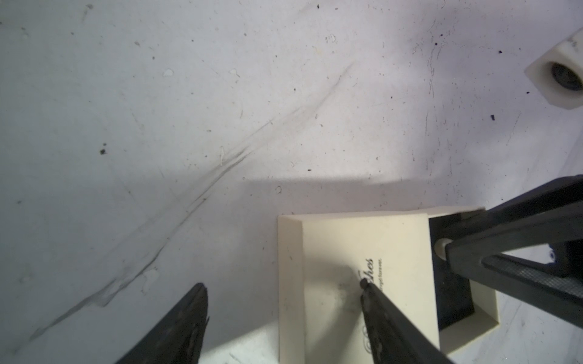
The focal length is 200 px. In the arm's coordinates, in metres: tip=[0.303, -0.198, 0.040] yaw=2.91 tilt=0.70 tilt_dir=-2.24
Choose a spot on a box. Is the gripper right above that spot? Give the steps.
Box: at (334, 252)
Where the gripper would land: (287, 295)
Error right in the image ≈ 0.018 m
Error up in the image ≈ 0.019 m
Image right, in the arm's axes = (cos(yaw), sin(yaw)) = (cos(2.91), sin(2.91)) = (-0.973, 0.230)
Image up, in the arm's axes = (-sin(yaw), cos(yaw)) = (-0.230, -0.973)
Move = error right × image right + error up × image up = 0.018 × (-0.973, 0.230) + 0.019 × (-0.230, -0.973) = (-0.022, -0.014) m
Goal = tip + move = (0.303, -0.198) + (-0.022, -0.014) = (0.281, -0.212) m
Length of the move = √((-0.022)² + (-0.014)²) = 0.026 m
Lined up (within 0.02 m)? 0.026 ≥ 0.02, so no
